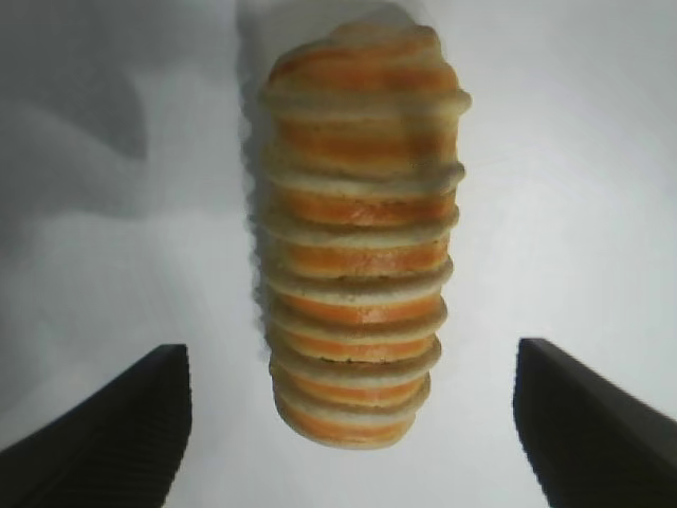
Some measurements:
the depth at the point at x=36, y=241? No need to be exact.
Approximately 8 inches.
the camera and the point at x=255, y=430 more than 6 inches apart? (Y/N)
Y
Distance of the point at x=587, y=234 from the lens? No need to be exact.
The point at x=587, y=234 sits about 8 inches away.
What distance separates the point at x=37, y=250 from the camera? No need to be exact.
Depth: 8 inches.
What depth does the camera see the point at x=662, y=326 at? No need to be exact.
9 inches, roughly.
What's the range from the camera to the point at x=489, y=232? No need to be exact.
I'd estimate 8 inches.
